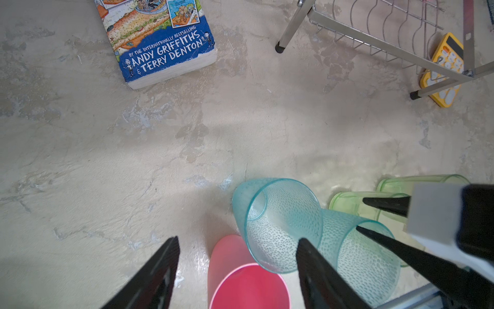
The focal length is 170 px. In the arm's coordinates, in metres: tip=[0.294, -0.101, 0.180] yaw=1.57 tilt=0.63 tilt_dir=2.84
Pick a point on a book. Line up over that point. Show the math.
Book: pixel (160, 42)
Where the gripper would land: (212, 201)
Error right in the picture ≈ -0.073 m
Error up in the picture ≈ 0.203 m
Picture right, in the arm's axes = (cos(yaw), sin(yaw)) = (cos(1.57), sin(1.57)) = (0.001, 1.000)
Picture up, in the arm's axes = (-sin(yaw), cos(yaw)) = (-1.000, 0.001)
Move = error right × picture right + error up × picture up = -0.073 × (0.001, 1.000) + 0.203 × (-1.000, 0.001) = (-0.203, -0.073) m
Target = tip + move = (0.294, -0.101) + (-0.203, -0.073) = (0.091, -0.174) m
Length of the move = √((-0.203)² + (-0.073)²) = 0.216 m
Lined up before the move (within 0.02 m)? 0.216 ≥ 0.02, so no
